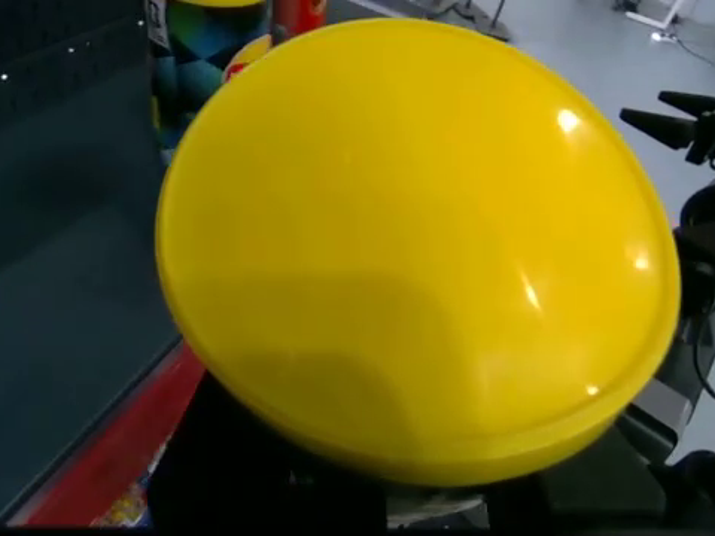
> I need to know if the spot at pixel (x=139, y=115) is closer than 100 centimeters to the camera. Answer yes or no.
yes
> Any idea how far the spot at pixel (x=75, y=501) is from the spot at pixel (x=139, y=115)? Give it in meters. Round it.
0.37 meters
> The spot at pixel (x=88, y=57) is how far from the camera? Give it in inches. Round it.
20 inches
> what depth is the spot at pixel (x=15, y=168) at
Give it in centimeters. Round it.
41 centimeters
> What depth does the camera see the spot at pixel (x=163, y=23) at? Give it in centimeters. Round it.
26 centimeters
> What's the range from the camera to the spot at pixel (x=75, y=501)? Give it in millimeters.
247 millimeters
